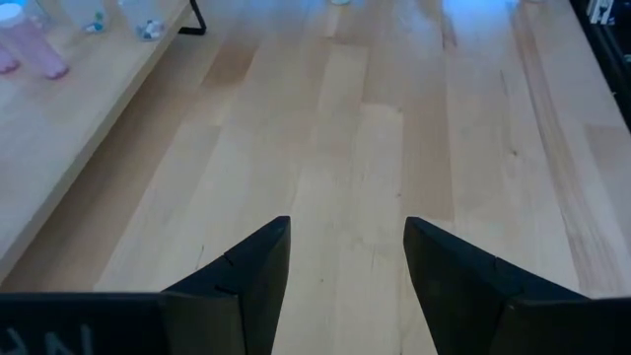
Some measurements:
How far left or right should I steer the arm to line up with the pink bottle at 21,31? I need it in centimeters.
It's 26.8 cm to the left.
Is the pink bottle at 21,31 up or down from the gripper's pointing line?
Go up.
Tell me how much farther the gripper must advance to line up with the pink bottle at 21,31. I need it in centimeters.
The pink bottle at 21,31 is 20.3 cm ahead.
